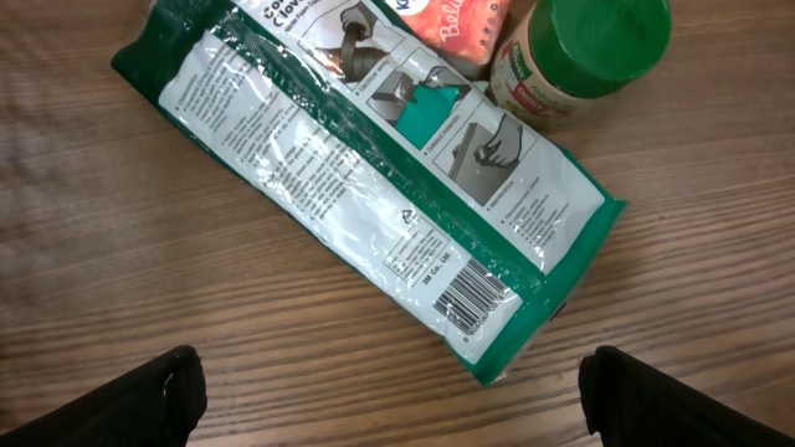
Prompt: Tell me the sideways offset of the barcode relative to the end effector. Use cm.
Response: 4.0 right

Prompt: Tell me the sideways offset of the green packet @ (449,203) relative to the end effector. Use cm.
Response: 2.8 right

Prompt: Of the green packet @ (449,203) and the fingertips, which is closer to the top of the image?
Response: the green packet @ (449,203)

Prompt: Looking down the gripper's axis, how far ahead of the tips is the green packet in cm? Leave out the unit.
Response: 13.5

